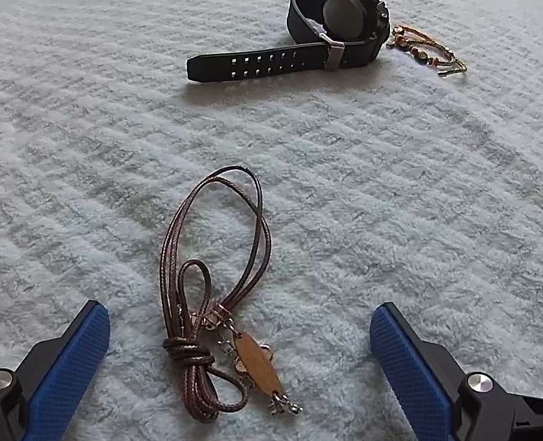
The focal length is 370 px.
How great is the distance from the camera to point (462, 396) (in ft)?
0.23

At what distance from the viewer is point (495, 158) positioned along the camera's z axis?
0.17 metres

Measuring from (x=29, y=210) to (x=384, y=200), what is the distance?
0.15m

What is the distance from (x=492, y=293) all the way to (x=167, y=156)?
0.15 meters

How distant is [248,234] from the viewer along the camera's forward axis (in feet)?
0.45

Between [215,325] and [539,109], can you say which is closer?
[215,325]

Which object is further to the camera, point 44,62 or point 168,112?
point 44,62

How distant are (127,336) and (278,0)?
27.3 cm

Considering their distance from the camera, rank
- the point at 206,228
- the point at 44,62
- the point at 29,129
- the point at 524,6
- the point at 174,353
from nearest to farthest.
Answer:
the point at 174,353 → the point at 206,228 → the point at 29,129 → the point at 44,62 → the point at 524,6

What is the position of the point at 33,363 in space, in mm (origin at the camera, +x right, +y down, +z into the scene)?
(-58, 37, 73)

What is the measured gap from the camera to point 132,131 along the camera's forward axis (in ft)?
0.54

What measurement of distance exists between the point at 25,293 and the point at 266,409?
0.314 feet

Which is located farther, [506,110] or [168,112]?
[506,110]

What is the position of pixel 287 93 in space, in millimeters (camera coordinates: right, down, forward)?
(9, -68, 189)

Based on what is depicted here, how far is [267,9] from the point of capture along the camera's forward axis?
0.833 ft

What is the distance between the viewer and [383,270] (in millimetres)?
130

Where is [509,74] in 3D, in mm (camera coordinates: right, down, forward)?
(196, -115, 237)

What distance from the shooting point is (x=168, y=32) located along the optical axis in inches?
9.00

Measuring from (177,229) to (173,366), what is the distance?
49 mm

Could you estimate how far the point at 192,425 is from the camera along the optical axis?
9.5 cm

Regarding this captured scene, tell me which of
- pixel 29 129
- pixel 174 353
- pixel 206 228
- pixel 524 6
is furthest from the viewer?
pixel 524 6

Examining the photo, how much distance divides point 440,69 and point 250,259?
19.9cm

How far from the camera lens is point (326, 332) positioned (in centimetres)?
11.6
